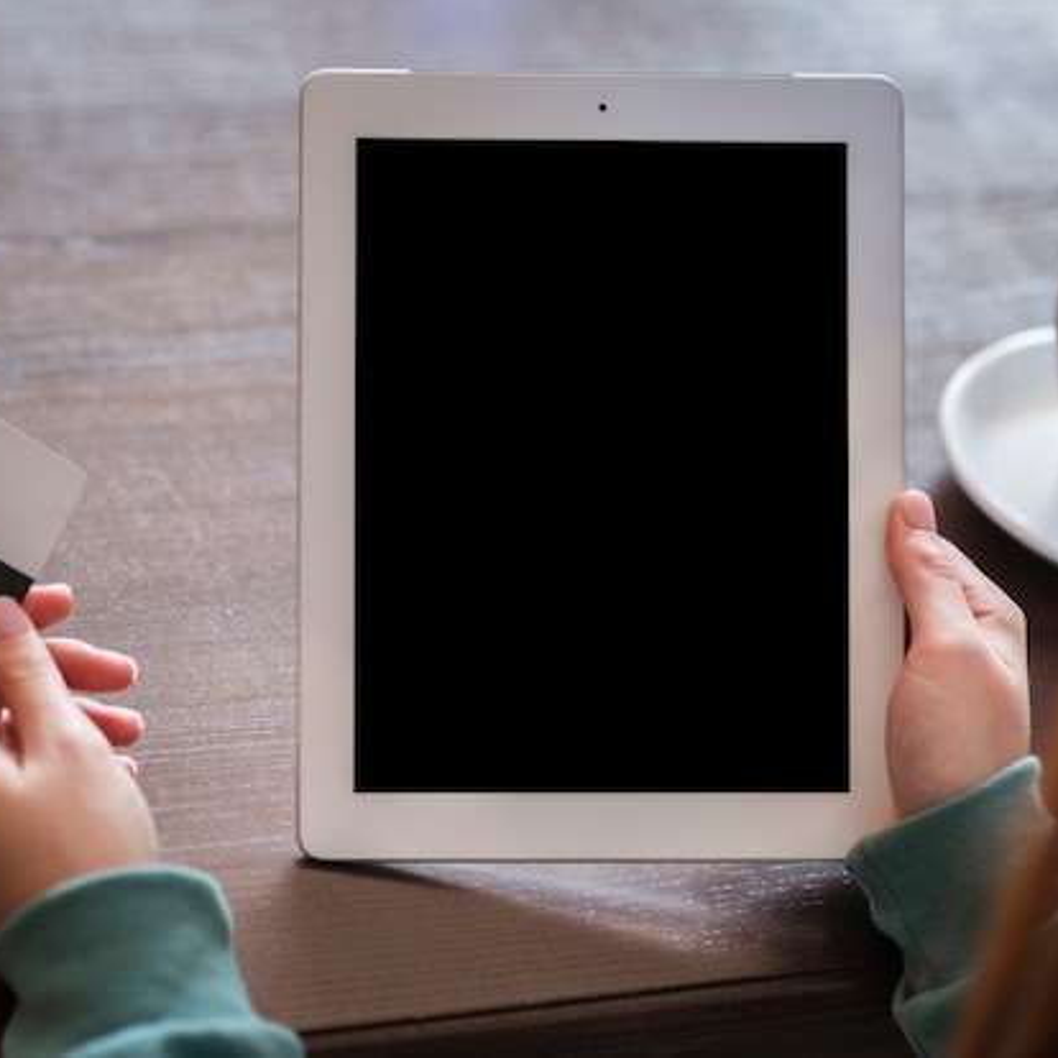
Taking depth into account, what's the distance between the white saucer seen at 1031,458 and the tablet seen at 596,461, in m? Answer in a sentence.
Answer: The real-world distance between the white saucer seen at 1031,458 and the tablet seen at 596,461 is approximately 0.211 m.
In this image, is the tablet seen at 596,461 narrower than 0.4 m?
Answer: yes
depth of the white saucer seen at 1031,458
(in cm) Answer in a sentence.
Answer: From the viewpoint of this photo, the white saucer seen at 1031,458 is 105.1 cm away.
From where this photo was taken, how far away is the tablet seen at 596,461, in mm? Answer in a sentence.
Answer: From the viewpoint of this photo, the tablet seen at 596,461 is 913 mm away.
